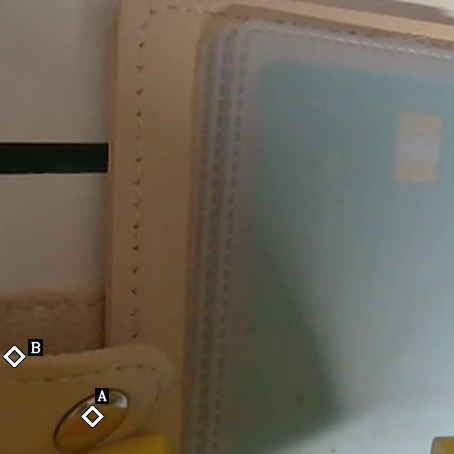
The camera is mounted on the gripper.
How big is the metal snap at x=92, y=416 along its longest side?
about 10 mm

